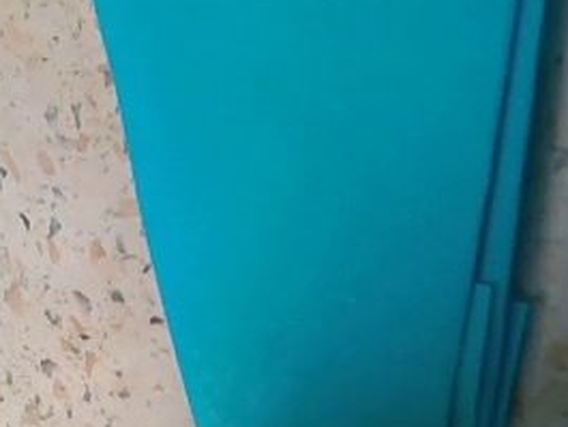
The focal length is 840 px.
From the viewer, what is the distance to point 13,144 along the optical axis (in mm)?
104

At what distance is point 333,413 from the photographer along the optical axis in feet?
0.26

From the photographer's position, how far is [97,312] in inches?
3.91

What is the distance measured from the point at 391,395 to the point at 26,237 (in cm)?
5.4

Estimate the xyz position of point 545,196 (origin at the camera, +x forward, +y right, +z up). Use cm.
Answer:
(6.8, 2.1, 0.1)

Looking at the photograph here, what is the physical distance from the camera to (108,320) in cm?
9.9

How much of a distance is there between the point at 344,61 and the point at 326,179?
0.034 ft

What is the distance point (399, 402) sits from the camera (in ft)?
0.25

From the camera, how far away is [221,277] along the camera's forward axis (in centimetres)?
8.5

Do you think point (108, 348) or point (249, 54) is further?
point (108, 348)

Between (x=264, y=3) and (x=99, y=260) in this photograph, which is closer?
(x=264, y=3)

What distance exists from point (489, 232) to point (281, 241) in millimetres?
20

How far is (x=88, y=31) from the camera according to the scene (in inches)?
3.71

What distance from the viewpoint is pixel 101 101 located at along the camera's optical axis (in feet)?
0.31

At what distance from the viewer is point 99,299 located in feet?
0.32

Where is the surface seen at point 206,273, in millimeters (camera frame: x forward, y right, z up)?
(86, -8, -6)

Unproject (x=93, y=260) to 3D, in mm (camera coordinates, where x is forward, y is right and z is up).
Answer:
(99, -23, -6)

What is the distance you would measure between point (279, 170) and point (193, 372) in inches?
0.99

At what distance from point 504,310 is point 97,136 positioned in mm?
50
